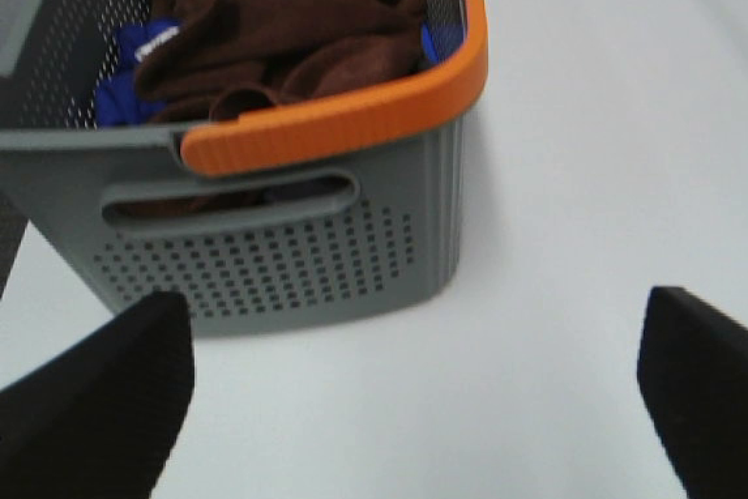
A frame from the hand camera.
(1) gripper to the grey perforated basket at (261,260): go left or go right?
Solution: left
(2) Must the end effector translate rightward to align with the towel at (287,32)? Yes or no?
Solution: No.
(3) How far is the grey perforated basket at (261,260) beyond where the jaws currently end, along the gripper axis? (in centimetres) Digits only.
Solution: 21.2
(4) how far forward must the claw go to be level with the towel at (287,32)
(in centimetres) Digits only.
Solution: 34.1
